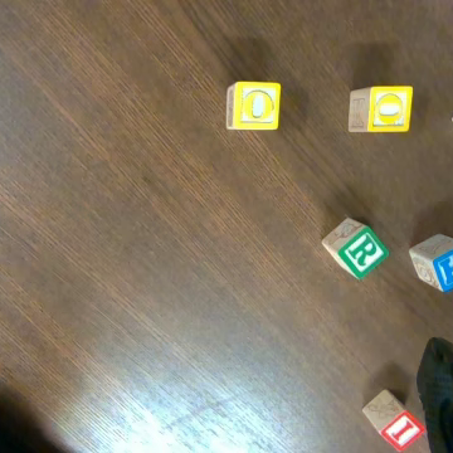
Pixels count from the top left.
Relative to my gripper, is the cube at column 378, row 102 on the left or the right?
Right.
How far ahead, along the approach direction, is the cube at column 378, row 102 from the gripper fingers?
0.216 m.
